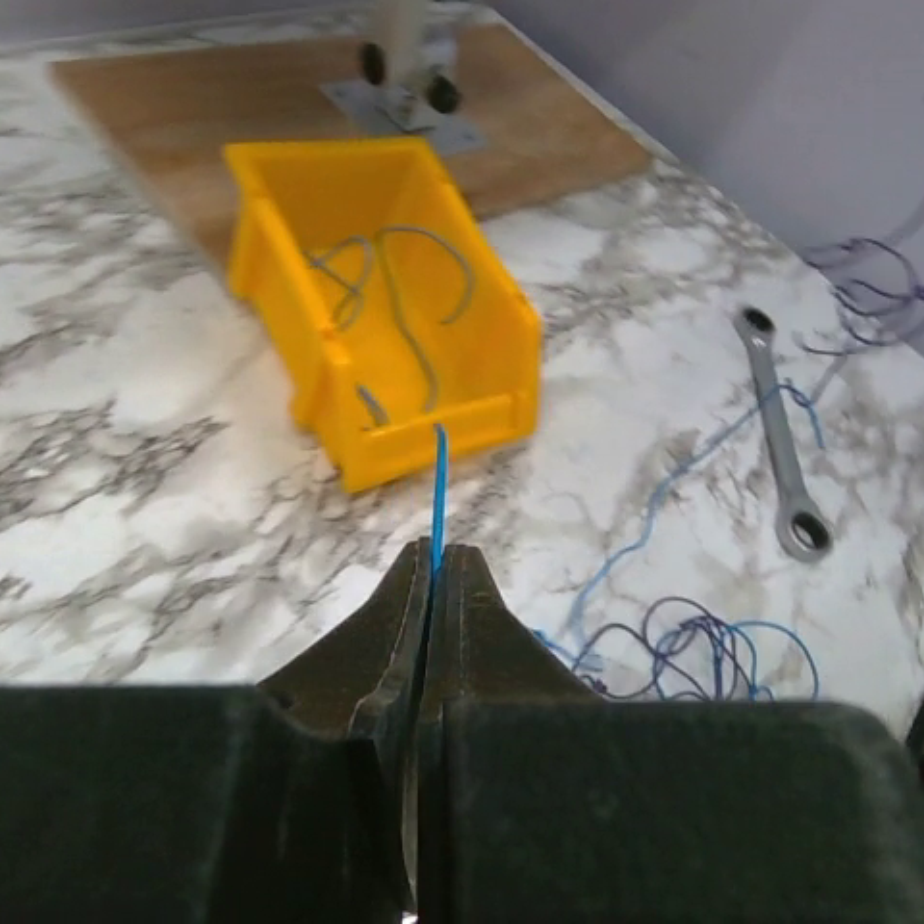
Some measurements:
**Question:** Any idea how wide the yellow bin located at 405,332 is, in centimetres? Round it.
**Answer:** Approximately 13 centimetres.

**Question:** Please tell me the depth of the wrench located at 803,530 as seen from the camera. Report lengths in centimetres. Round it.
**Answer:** I'd estimate 49 centimetres.

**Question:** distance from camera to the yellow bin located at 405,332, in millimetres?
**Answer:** It's about 461 millimetres away.

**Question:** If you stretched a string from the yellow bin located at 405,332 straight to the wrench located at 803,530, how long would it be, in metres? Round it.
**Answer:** Approximately 0.29 metres.

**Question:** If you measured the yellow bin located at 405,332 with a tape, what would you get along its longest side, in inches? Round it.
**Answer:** My estimate is 7 inches.

